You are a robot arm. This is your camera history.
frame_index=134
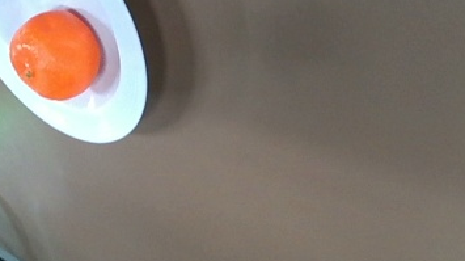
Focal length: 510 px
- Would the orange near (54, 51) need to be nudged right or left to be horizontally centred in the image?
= right
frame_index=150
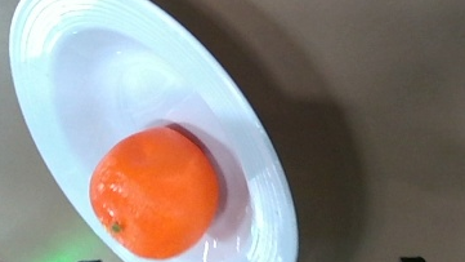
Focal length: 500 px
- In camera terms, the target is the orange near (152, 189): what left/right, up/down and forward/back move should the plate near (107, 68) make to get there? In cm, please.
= right by 3.7, down by 6.4, back by 3.8
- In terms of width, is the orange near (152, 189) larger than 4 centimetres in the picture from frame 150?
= Yes
